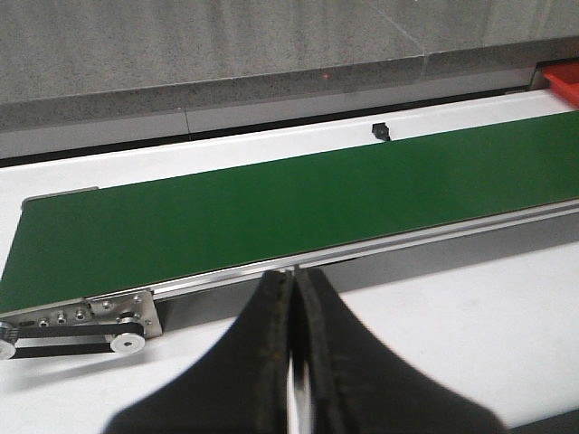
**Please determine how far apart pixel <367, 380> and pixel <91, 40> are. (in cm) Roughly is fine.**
81cm or so.

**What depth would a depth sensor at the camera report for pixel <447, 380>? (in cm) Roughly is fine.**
It's about 38cm away.

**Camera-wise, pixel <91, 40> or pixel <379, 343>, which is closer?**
Pixel <379, 343>, it seems.

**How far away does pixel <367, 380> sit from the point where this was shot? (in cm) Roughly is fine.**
Close to 7cm.

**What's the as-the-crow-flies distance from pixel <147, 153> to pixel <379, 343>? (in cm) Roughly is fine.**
Around 62cm.

